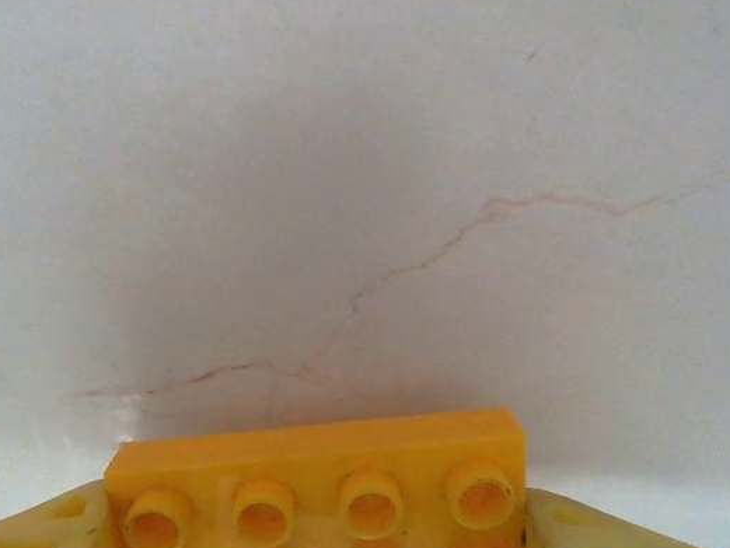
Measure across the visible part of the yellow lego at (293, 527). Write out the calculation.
True span ≈ 5.8 cm
Edge pixels: (125, 543), (522, 507)
Span in the image = √((522 - 125)² + (543 - 507)²) = 399 px
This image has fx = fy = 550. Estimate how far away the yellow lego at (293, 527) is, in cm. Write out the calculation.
Distance from the camera = focal length × true span / span in the image = 550 × 5.8 / 399 = 8.0 cm
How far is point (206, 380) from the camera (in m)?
0.104
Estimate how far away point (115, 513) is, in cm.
8.4
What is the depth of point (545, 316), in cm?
9.8
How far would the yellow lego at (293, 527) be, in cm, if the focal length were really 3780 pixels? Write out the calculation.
Distance from the camera = focal length × true span / span in the image = 3780 × 5.8 / 399 = 54.9 cm
